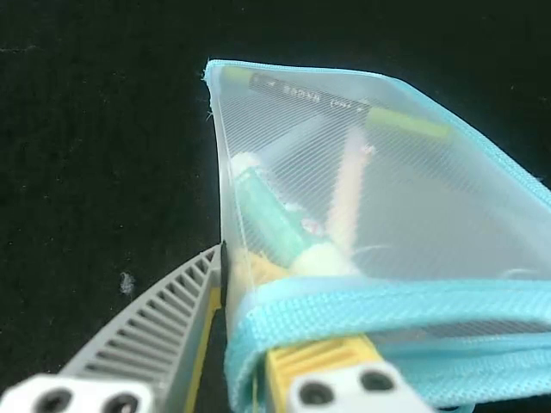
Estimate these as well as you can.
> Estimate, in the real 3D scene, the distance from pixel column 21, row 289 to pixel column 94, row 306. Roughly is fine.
about 4 cm
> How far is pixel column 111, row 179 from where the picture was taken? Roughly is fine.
about 25 cm
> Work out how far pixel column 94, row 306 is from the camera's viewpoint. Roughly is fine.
about 23 cm
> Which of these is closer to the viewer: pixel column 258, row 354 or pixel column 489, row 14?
pixel column 258, row 354
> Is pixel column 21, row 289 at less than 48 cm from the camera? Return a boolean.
true
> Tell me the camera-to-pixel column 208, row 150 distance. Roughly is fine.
about 26 cm
